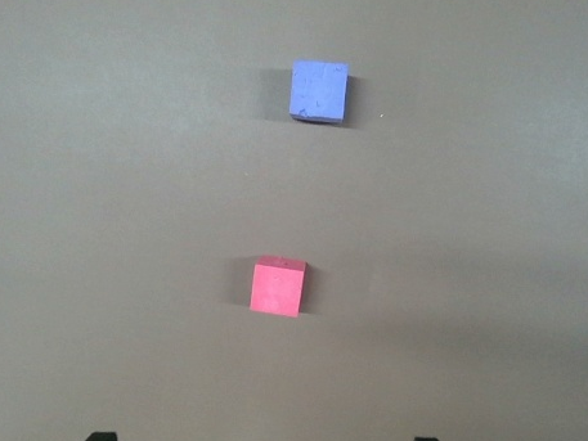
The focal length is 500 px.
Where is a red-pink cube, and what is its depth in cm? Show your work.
Pixel: (277, 277)
Edge pixels: (273, 313), (281, 258)
Size in the image = √((281 − 273)² + (313 − 258)²) = 56 px
Real size ≈ 7.0 cm
Distance from the camera = focal length × real size / size in the image = 500 × 7.0 / 56 = 62.5 cm
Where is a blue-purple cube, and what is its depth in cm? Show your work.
Pixel: (321, 84)
Edge pixels: (316, 122), (321, 61)
Size in the image = √((321 − 316)² + (122 − 61)²) = 61 px
Real size ≈ 6.5 cm
Distance from the camera = focal length × real size / size in the image = 500 × 6.5 / 61 = 53.3 cm
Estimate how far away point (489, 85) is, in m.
0.60
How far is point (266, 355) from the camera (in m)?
0.69
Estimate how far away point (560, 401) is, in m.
0.69
